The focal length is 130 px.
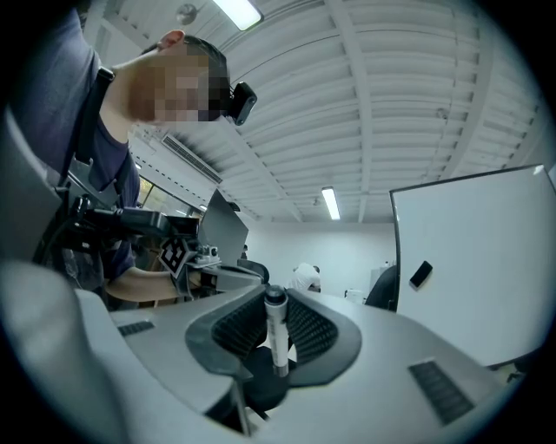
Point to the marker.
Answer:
(275,333)

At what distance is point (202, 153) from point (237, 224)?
1.911m

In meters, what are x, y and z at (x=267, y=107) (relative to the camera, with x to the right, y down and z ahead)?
(-0.127, -1.432, 1.363)

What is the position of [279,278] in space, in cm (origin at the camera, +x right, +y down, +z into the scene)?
(6.5, 179.0, 371.0)

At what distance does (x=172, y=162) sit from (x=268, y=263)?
147.53 inches

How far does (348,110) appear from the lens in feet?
3.838

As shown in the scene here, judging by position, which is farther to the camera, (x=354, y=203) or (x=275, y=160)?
(x=354, y=203)

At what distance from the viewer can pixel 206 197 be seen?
447.1cm

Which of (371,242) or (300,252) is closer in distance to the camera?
(371,242)

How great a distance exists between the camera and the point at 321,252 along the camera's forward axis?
3.514 m

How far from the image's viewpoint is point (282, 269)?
380.5cm

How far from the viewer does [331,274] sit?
315.5 centimetres

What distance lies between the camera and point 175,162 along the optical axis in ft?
7.059

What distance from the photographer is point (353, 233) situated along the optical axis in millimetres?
3335

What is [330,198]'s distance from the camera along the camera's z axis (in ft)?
7.285

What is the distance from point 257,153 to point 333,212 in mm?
1911

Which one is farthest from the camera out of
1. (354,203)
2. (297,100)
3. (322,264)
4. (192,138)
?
(322,264)

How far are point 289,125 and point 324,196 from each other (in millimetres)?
1282
